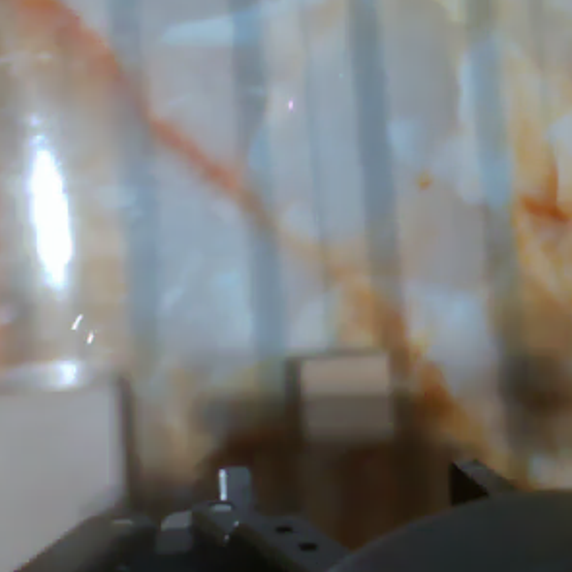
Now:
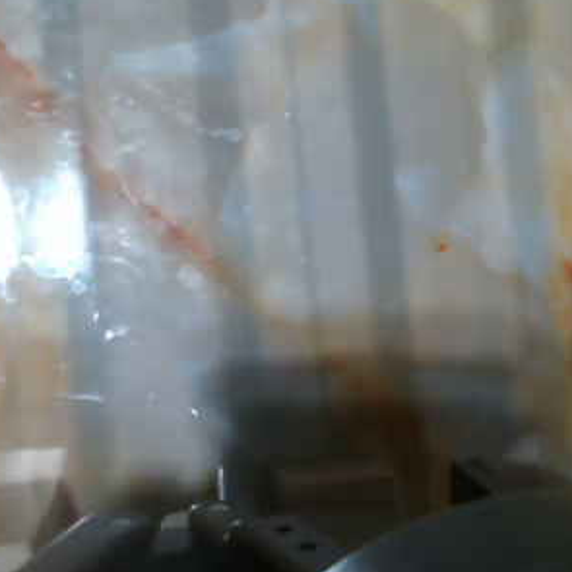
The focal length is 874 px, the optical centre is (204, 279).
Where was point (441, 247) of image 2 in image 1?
[424, 184]
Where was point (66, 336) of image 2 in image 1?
[126, 254]
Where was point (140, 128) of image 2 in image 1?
[185, 86]
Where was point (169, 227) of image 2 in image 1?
[207, 167]
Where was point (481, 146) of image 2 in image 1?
[457, 103]
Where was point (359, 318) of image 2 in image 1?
[359, 240]
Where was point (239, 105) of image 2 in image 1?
[264, 68]
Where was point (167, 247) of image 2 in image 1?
[205, 182]
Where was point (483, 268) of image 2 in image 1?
[458, 201]
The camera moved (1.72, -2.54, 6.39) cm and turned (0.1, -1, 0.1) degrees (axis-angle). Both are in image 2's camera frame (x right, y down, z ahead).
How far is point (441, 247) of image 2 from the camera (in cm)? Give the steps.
Same point in image 1: (424, 184)
Lens distortion: small
With the camera's turn undone = (424, 184) rotated by (-0.1, 1, -0.1) degrees = (440, 185)
Parallax in y = 185 - 247 = -62 px
Pixels from centre = 185 - 279 = -94 px
Depth = (focal length * move down - pixels from centre * move ahead) / parallax = (874 * (-2.54) - (-94) * 6.39) / (-62) = (-2219.96 - (-600.66)) / (-62) = -1619.3 / (-62) = 26.1 cm
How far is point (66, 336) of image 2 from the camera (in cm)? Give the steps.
Same point in image 1: (126, 254)
Lens distortion: small
With the camera's turn undone = (126, 254) rotated by (-0.1, 1, -0.1) degrees = (141, 256)
Parallax in y = 256 - 336 = -80 px
Pixels from centre = 256 - 279 = -23 px
Depth = (focal length * move down - pixels from centre * move ahead) / parallax = (874 * (-2.54) - (-23) * 6.39) / (-80) = (-2219.96 - (-146.97)) / (-80) = -2072.99 / (-80) = 25.9 cm
